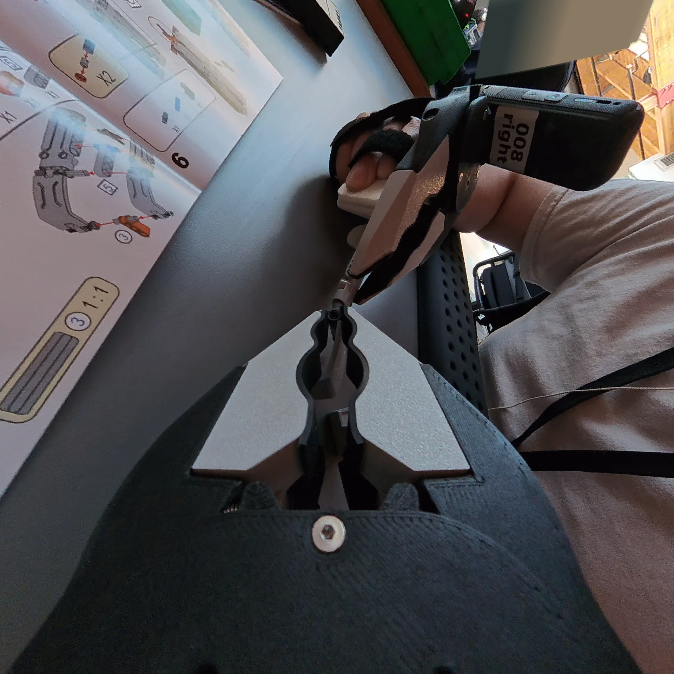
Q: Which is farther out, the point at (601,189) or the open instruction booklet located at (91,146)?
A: the point at (601,189)
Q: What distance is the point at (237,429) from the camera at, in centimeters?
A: about 7.4 centimeters
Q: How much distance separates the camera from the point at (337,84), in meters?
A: about 0.336 meters
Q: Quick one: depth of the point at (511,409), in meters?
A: about 0.298 meters
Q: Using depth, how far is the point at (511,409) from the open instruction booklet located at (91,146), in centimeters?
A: about 36.5 centimeters
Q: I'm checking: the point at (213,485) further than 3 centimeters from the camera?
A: yes
